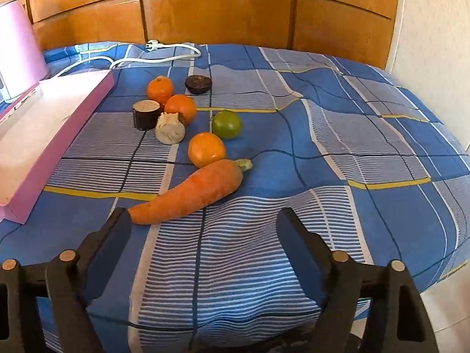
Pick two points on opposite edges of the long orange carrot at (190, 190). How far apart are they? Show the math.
Real span ≈ 2.6 cm
Endpoints: (185, 179), (200, 209)
Apparent span = √((200 - 185)² + (209 - 179)²) = 34 px
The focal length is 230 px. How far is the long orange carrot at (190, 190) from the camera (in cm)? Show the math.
Distance = focal length · real span / apparent span = 230 · 2.6 / 34 = 17.6 cm
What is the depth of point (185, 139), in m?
0.257
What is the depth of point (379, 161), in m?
0.212
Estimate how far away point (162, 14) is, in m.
0.501
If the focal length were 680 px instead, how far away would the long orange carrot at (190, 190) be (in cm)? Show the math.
Distance = focal length · real span / apparent span = 680 · 2.6 / 34 = 52.0 cm
